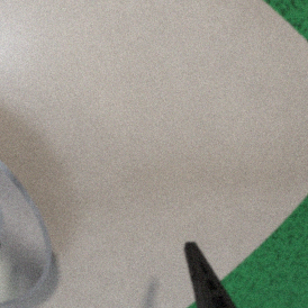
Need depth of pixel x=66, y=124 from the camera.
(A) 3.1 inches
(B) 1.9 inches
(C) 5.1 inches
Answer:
(C) 5.1 inches
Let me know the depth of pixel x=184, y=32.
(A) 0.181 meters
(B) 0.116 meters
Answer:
(B) 0.116 meters
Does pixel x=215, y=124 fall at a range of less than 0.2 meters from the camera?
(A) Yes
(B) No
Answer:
(A) Yes
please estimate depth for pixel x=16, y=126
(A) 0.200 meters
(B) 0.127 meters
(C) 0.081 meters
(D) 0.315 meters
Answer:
(B) 0.127 meters
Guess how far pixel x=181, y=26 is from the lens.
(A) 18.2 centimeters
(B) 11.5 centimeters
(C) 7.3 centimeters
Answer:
(B) 11.5 centimeters
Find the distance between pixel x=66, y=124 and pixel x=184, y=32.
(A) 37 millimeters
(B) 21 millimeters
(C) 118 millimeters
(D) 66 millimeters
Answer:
(D) 66 millimeters
